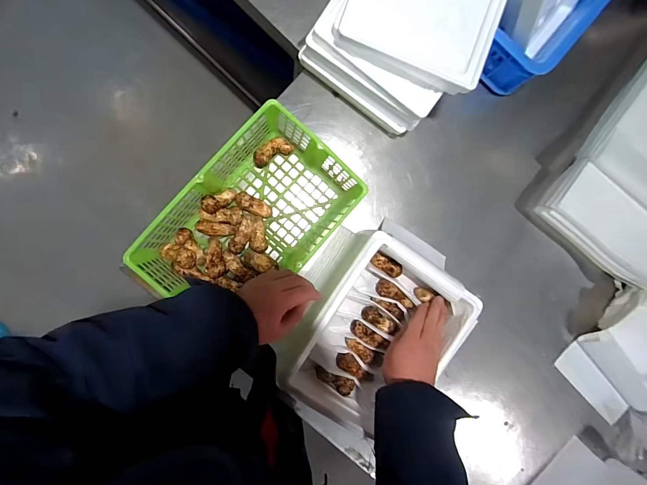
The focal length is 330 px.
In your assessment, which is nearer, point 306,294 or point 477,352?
point 306,294

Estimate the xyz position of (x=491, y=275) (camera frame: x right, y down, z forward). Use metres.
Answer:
(0.353, 0.069, 0.697)

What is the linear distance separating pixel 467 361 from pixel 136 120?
1549 mm

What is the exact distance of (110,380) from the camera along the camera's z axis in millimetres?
356

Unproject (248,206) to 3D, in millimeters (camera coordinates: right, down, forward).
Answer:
(-134, -64, 594)

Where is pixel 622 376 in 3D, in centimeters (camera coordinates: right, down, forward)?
(61.1, 27.4, 67.8)

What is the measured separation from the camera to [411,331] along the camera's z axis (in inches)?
20.95

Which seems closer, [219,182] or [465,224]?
[219,182]

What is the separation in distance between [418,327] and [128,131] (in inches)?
58.12

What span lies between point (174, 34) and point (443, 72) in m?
1.338

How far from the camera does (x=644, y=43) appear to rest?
0.754m

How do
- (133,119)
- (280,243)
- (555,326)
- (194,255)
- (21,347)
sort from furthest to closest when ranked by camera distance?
(133,119) > (555,326) > (280,243) > (194,255) > (21,347)

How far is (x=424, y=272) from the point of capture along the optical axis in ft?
1.805

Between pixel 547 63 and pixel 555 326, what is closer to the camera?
pixel 547 63

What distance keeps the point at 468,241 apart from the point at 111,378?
2.106 feet

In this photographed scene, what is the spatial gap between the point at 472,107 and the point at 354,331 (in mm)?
495

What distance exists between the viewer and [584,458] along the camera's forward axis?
28.06 inches

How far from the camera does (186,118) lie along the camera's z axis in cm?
148.2

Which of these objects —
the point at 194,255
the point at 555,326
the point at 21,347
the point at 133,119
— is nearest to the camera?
the point at 21,347

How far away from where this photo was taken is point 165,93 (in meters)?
1.447

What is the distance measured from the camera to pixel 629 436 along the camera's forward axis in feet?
2.350

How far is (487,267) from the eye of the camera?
695 mm

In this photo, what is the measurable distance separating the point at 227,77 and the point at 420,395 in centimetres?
144.7
